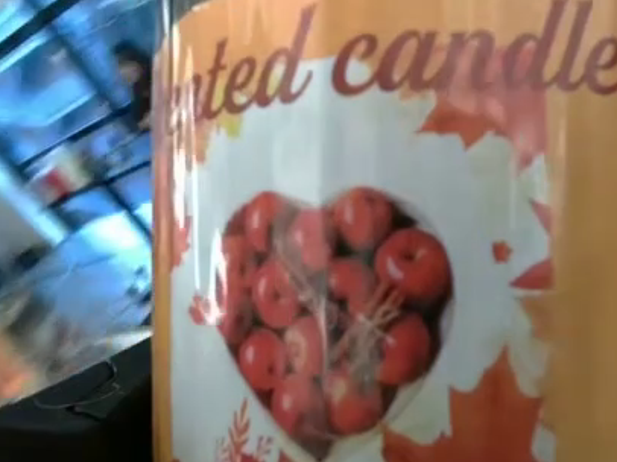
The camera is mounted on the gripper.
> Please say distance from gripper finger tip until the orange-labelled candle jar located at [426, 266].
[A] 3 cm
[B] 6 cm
B
